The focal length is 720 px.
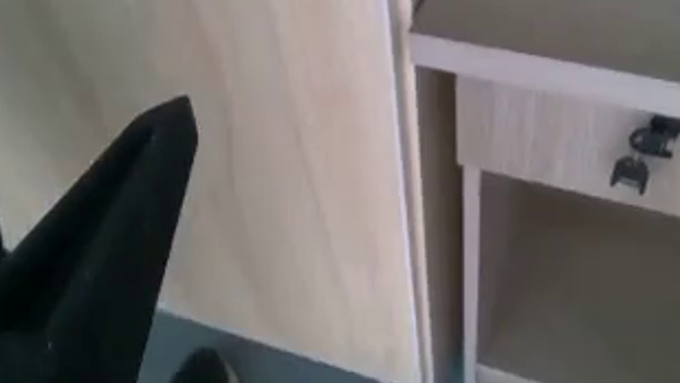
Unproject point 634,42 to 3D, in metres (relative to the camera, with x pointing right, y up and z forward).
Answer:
(0.187, 0.093, 0.438)

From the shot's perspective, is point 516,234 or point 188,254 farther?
point 516,234

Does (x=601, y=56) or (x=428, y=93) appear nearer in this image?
(x=601, y=56)

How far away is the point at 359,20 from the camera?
1.555 ft

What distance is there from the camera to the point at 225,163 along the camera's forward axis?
0.681m

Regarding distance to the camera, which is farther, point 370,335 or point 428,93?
point 370,335

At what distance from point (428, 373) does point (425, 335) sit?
3.99 inches

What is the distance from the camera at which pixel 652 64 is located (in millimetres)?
425

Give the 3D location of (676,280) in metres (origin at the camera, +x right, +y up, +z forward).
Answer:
(0.448, -0.119, 0.934)

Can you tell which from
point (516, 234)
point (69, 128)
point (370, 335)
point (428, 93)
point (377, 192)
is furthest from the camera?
point (516, 234)

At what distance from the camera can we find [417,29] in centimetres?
46.7

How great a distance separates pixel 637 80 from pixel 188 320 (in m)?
0.829

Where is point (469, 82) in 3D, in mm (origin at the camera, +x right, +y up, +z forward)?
(92, 75, 493)

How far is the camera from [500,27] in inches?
18.10

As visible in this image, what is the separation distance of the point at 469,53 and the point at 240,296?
54.2cm

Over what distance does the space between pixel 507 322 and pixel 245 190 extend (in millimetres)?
429

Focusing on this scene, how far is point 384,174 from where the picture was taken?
0.599 meters

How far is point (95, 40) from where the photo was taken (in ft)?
1.982

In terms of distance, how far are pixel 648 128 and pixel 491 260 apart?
1.131ft

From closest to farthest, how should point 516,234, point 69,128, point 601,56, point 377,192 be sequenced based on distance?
point 601,56 < point 377,192 < point 69,128 < point 516,234

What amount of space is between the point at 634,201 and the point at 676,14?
143 mm

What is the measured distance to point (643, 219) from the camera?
0.985 meters

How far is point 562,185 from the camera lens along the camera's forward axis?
540 millimetres
